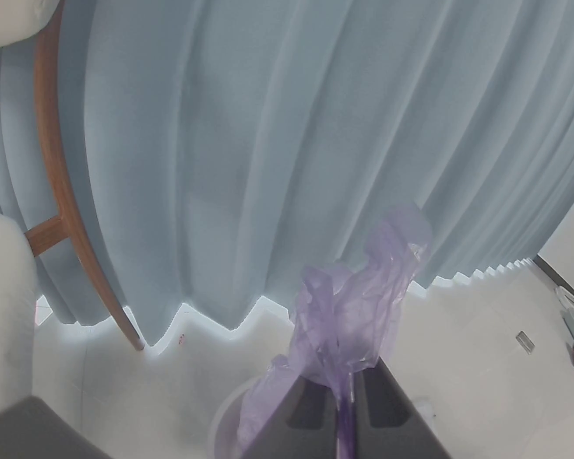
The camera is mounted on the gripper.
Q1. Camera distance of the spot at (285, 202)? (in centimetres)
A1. Depth: 49.8 cm.

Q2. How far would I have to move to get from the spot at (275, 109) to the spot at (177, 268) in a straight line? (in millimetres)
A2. approx 413 mm

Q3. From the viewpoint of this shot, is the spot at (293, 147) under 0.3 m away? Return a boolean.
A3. false

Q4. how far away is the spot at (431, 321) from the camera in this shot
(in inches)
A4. 29.0 in from the camera.

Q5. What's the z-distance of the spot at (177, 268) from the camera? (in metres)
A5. Somewhere near 0.515 m.

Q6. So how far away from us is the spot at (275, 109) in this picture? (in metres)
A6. 0.282 m or so.

